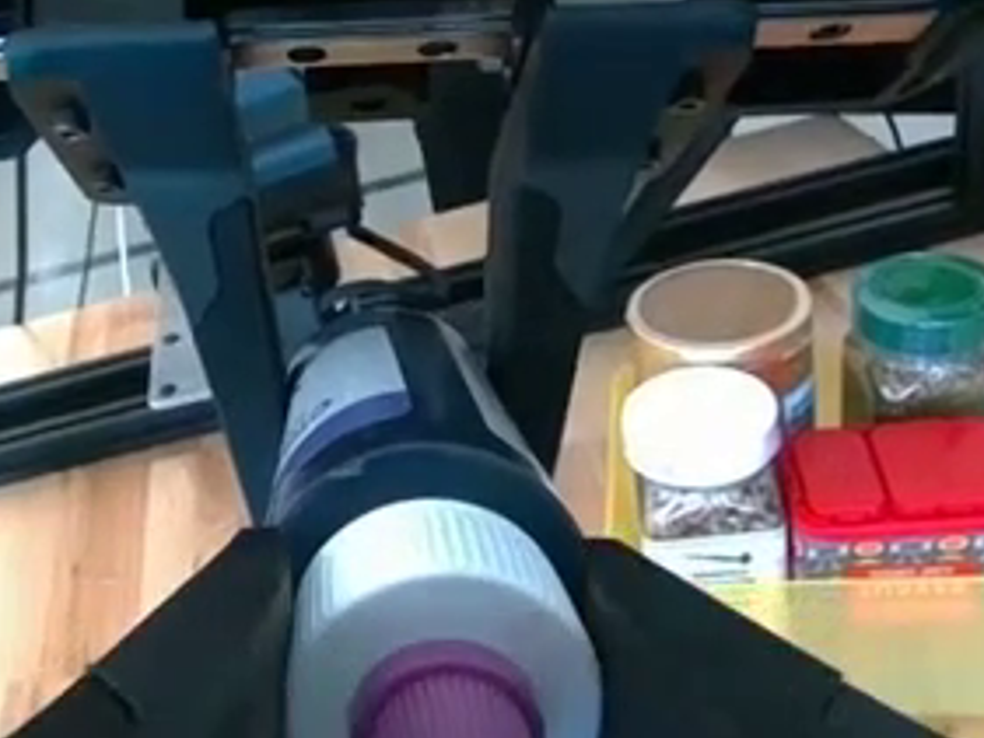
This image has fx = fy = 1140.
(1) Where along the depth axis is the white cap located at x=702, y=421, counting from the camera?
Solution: Approx. 0.333 metres
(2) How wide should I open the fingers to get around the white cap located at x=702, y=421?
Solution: Approx. 0.044 metres
